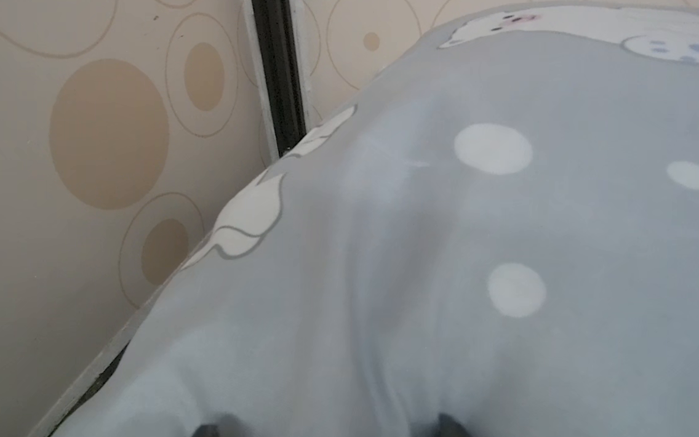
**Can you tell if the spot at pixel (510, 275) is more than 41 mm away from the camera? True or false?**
true

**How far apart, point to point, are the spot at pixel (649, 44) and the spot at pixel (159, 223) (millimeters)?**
338 mm

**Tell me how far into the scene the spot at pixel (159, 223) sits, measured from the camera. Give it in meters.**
0.345 m

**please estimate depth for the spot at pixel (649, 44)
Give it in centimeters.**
15.7 cm

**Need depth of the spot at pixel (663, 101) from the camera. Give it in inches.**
5.2 in

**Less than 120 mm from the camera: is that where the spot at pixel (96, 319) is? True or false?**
false

